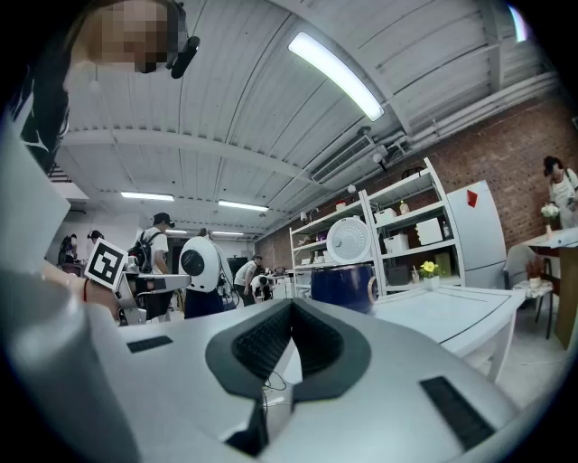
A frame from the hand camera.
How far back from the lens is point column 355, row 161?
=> 200.9 centimeters or so.
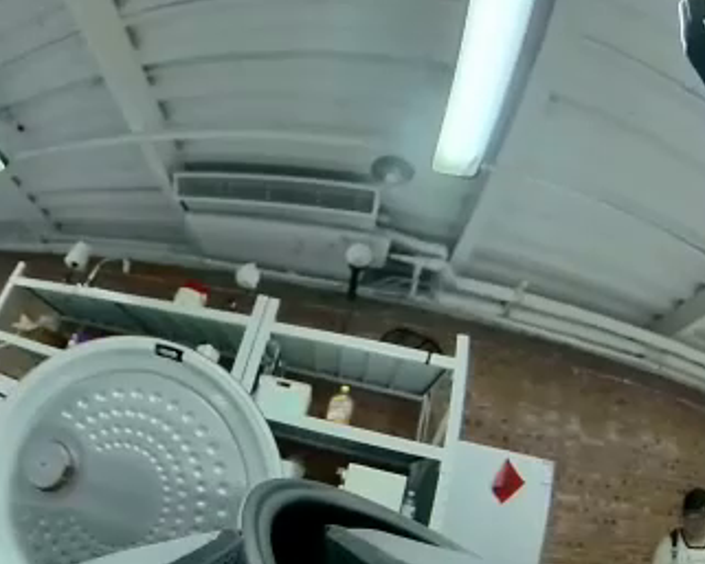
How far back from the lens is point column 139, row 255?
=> 244.8 centimeters or so.
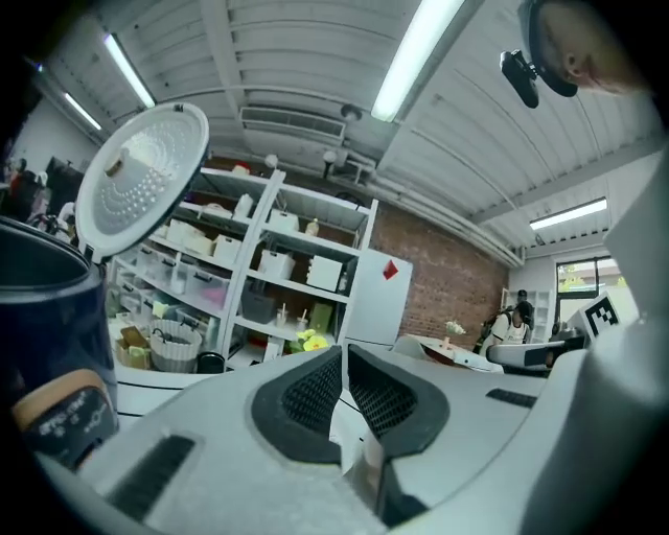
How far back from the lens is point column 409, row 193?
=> 184.5 centimeters or so.
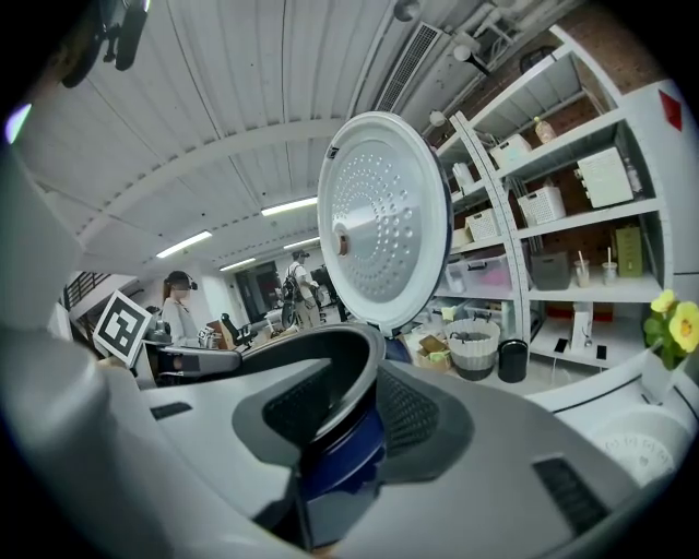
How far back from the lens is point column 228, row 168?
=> 158.0 centimeters or so.
